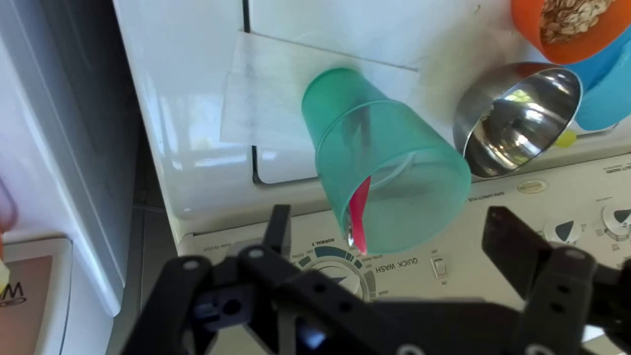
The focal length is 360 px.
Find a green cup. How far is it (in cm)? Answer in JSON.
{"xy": [394, 133], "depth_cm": 21.2}
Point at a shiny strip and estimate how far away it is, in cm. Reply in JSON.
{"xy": [350, 232], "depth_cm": 20.6}
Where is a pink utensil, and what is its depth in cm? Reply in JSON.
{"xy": [361, 212], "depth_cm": 21.7}
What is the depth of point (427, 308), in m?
0.093
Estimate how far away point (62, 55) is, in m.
0.320
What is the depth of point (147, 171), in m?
0.773
